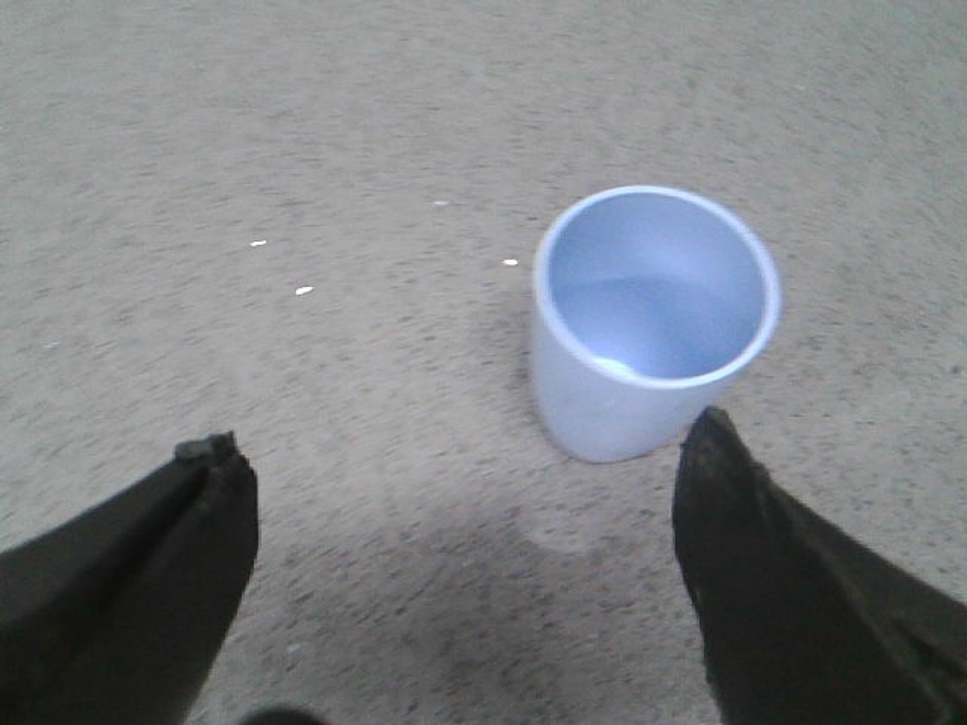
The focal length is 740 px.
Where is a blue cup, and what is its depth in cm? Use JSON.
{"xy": [659, 295], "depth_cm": 30.2}
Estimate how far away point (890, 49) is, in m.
0.464
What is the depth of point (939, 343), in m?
0.355
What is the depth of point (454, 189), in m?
0.399
